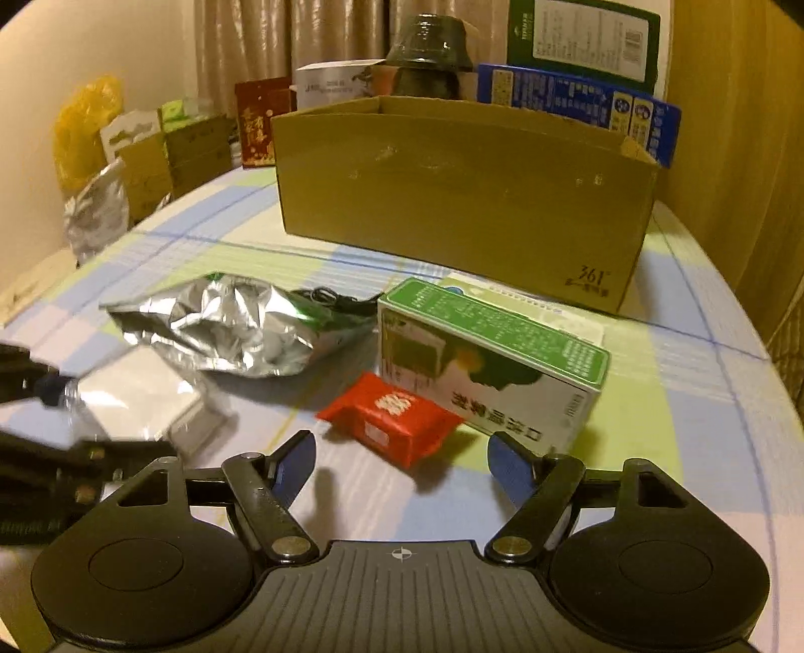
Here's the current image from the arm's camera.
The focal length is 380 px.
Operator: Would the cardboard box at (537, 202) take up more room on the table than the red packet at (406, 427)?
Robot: Yes
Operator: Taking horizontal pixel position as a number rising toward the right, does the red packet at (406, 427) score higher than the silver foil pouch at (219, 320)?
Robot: Yes
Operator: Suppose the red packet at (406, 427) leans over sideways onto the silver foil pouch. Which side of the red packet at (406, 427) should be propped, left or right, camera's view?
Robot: Left
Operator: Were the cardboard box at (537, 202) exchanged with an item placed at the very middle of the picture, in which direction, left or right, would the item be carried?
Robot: Right
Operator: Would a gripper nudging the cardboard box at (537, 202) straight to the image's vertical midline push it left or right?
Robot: Left
